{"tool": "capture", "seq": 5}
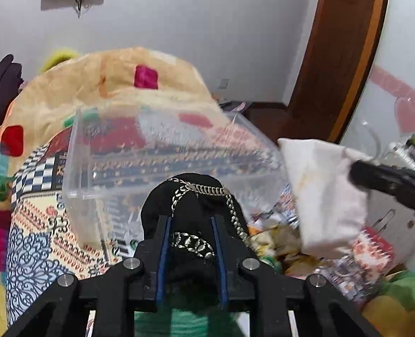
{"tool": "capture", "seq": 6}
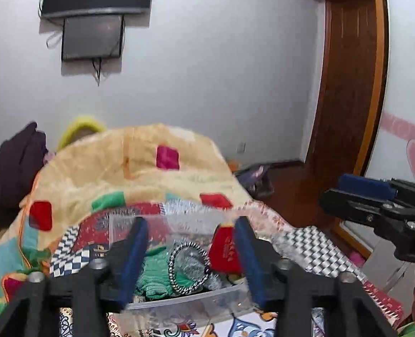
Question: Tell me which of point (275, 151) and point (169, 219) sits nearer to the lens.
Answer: Point (169, 219).

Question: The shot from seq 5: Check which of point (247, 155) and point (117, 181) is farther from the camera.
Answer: Point (247, 155).

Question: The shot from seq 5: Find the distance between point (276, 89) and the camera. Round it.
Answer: About 215 centimetres.

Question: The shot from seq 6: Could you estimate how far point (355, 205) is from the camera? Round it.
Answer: About 12 centimetres.

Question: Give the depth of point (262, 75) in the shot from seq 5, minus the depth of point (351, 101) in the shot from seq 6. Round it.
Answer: 31 centimetres.

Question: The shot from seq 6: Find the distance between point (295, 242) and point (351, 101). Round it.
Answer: About 183 centimetres.

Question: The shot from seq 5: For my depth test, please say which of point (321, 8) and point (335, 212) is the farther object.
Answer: Point (321, 8).

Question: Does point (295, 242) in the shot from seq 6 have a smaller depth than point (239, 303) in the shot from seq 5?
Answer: Nope.

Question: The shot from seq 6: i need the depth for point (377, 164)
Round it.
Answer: About 101 centimetres.

